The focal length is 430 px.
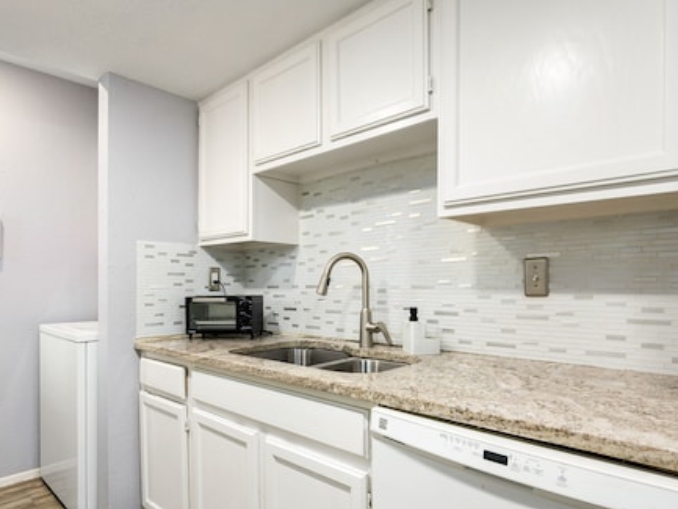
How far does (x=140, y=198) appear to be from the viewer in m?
2.04

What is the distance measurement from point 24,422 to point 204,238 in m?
1.50

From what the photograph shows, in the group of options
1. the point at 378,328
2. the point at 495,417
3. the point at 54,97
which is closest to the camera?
the point at 495,417

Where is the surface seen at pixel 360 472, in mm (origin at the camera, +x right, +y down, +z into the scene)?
(53, 563, 1083)

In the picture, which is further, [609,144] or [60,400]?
[60,400]

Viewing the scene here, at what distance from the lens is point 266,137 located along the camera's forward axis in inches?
75.2

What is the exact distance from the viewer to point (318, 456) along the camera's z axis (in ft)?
3.87

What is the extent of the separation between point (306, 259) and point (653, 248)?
138 centimetres

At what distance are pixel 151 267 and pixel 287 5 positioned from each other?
4.24 feet

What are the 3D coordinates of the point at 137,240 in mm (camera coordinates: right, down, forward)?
(-984, -64, 2023)

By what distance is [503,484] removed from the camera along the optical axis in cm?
82

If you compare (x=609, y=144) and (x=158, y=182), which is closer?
(x=609, y=144)

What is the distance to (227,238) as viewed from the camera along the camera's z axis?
210 cm

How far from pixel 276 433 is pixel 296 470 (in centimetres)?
13

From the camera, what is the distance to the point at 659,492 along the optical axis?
665 millimetres

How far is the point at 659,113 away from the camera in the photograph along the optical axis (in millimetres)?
1019

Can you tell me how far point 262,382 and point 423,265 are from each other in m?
0.79

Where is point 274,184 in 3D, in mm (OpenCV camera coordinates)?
(-323, -337, 2114)

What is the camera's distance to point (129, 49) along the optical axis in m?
1.80

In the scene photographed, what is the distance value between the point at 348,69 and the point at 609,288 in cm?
112

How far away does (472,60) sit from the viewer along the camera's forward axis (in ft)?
4.27

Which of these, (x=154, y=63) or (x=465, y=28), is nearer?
(x=465, y=28)

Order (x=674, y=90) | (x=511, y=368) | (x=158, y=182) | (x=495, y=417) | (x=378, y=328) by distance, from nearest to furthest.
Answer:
(x=495, y=417)
(x=674, y=90)
(x=511, y=368)
(x=378, y=328)
(x=158, y=182)
